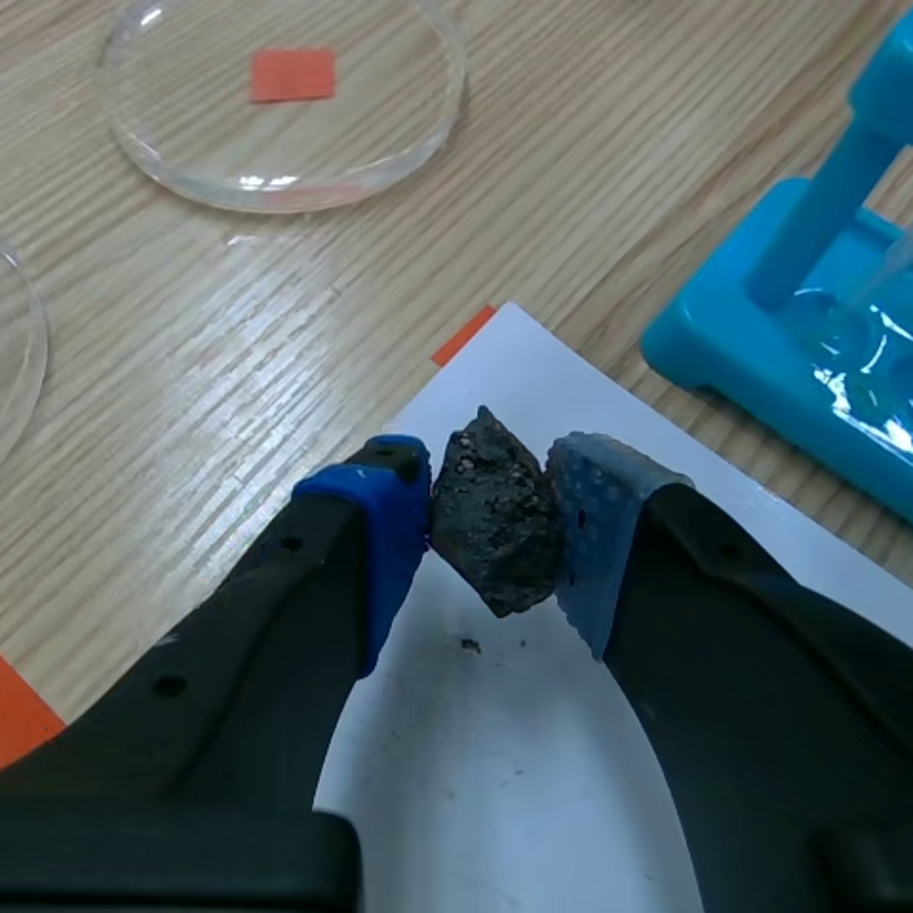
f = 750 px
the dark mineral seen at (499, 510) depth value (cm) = 13
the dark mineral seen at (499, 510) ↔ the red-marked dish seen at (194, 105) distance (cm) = 14
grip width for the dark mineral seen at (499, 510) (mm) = 29
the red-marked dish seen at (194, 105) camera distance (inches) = 7
